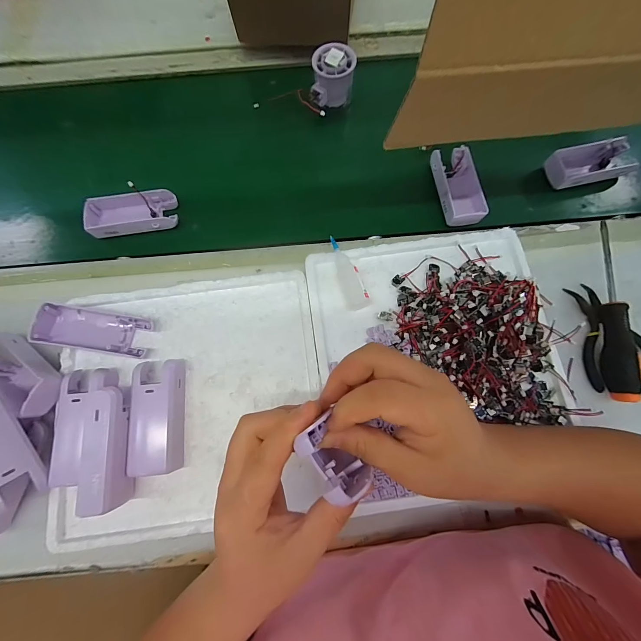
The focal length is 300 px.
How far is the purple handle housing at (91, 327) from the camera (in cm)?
31.8
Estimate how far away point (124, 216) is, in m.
0.364
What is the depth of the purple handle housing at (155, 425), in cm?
29.9
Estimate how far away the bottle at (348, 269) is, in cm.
33.6
